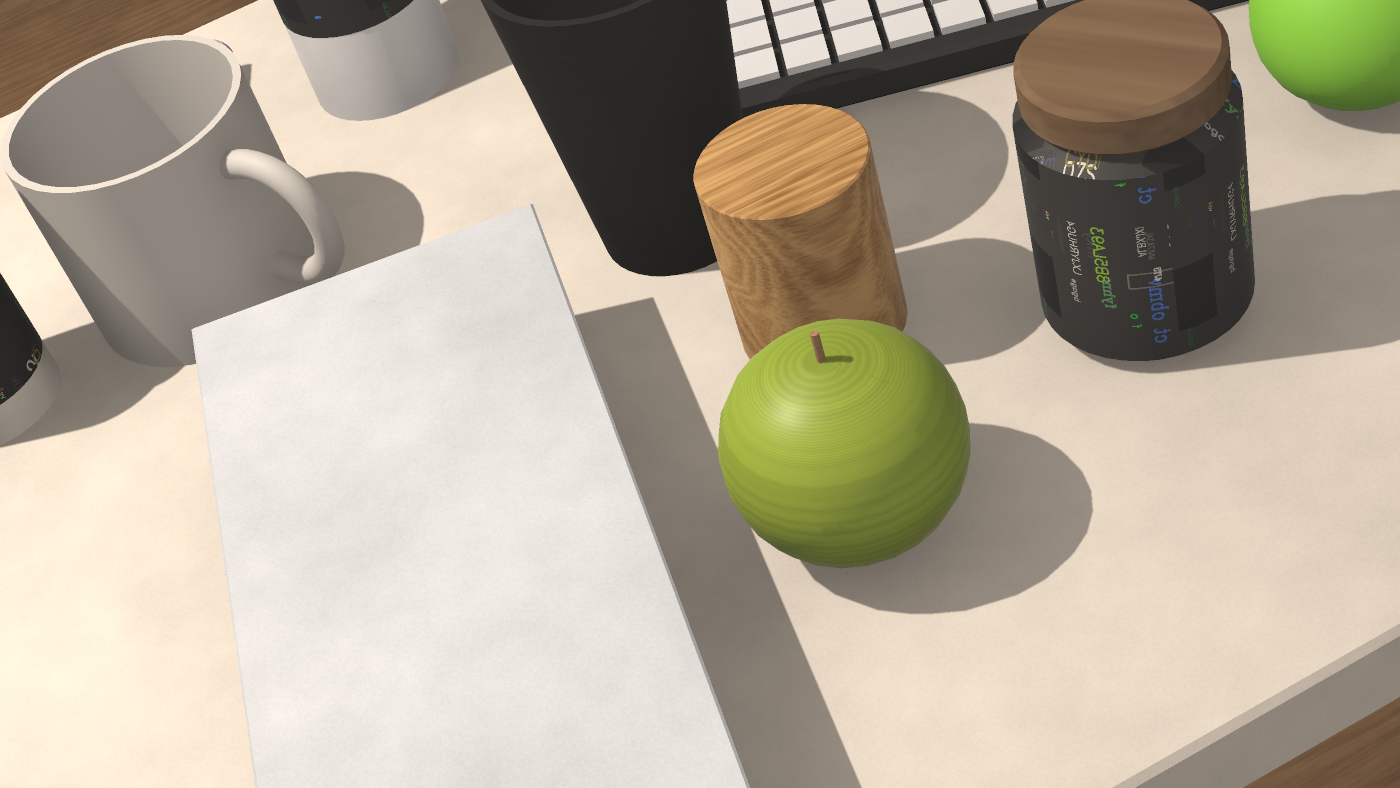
How much more distant than the jar at x=1135, y=176 is the mug at x=174, y=210? In cm, please. Answer in a sentence. Along the optical axis, the mug at x=174, y=210 lies beyond the jar at x=1135, y=176 by 12.2 centimeters.
Point x=732, y=659 — depth? In cm, please. Answer in a sentence. The z-distance from the camera to point x=732, y=659 is 57.2 centimeters.
From the camera's point of view, is the cylinder at x=799, y=223 more than 110 centimeters away? True or false? false
How far off is point x=1191, y=108 from whoever took this picture? In cm, please. Answer in a sentence. From the viewpoint of this photo, point x=1191, y=108 is 55.2 centimeters away.
Could you estimate how far point x=863, y=521 is from the camera? In cm, please. Answer in a sentence. The estimated depth of point x=863, y=521 from the camera is 54.7 centimeters.
Point x=305, y=558: less than 40 centimeters from camera? True or false? false
What's the camera depth reading for point x=503, y=604? In cm, please. Answer in a sentence. In camera coordinates, point x=503, y=604 has a depth of 53.8 centimeters.
